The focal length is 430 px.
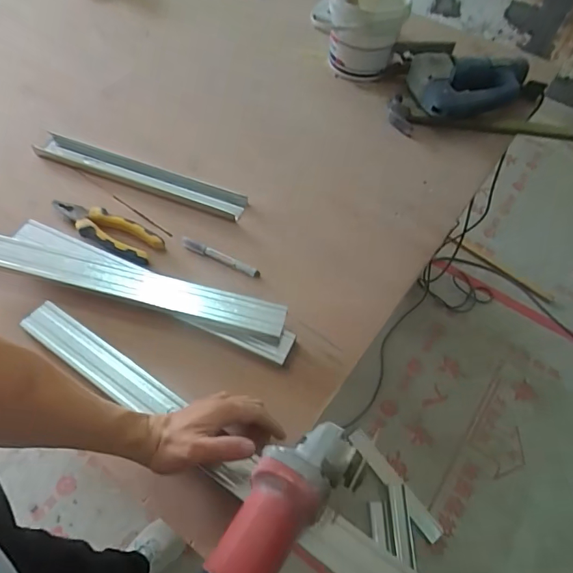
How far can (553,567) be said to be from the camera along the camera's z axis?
43.09 inches

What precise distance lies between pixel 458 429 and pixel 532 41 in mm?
2088

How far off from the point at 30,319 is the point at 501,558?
122.8cm

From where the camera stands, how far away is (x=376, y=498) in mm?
1174

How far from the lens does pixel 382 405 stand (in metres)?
1.321

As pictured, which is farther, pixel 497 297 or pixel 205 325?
pixel 497 297

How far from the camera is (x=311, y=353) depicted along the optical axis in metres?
0.580

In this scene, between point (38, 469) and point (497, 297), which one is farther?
point (497, 297)

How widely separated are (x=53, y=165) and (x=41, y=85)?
23.4cm

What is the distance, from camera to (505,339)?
4.839 feet

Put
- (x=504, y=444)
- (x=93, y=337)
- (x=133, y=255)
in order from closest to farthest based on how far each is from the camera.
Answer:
(x=93, y=337)
(x=133, y=255)
(x=504, y=444)

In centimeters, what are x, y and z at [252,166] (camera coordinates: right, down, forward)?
(-7.7, -26.8, 97.7)

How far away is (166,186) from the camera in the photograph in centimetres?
72.3

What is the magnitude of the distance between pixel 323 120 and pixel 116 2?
55.6cm

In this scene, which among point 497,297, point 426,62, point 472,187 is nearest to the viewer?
point 472,187

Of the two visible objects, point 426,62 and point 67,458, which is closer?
point 426,62

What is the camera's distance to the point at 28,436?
376 mm

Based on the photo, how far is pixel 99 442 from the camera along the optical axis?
40.7 cm

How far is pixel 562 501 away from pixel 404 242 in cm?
101.6

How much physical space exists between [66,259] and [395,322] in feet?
3.584

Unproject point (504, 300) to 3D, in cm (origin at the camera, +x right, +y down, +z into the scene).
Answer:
(79.3, 5.3, 157.6)

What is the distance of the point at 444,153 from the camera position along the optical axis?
0.829m

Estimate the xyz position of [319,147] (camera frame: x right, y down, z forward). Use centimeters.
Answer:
(7.9, -33.5, 105.3)
